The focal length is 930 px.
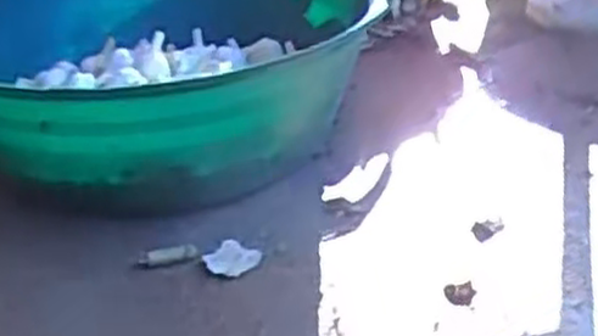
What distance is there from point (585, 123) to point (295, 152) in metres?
0.37

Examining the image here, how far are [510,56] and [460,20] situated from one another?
0.551ft

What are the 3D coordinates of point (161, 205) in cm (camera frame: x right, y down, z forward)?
(-13.6, 3.7, 92.0)

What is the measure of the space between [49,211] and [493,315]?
0.45 metres

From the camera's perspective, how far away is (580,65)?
1223 millimetres

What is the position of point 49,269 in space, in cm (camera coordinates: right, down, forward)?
(-22.9, 9.3, 85.5)

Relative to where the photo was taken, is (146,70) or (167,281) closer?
(167,281)

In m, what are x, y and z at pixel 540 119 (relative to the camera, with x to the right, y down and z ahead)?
(0.291, -0.058, 1.113)

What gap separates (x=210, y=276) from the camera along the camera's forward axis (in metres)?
0.85

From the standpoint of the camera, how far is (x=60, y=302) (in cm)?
80.5

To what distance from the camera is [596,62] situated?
4.048 feet

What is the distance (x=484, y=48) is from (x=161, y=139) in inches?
24.63

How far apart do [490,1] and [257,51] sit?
1.710ft

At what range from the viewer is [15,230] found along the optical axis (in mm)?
937

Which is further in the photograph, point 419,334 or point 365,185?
point 365,185

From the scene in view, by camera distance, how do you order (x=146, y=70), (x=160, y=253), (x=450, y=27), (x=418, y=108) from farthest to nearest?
(x=450, y=27), (x=418, y=108), (x=146, y=70), (x=160, y=253)

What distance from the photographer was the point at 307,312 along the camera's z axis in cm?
79.5

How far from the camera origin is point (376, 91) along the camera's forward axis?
1136mm

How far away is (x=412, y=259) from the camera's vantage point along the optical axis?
90.2cm

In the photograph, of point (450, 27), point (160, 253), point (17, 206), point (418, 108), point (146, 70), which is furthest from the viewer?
point (450, 27)

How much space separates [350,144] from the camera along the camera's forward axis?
108.5 centimetres

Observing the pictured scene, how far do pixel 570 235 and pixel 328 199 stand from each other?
0.24 meters

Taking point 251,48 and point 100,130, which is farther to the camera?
point 251,48
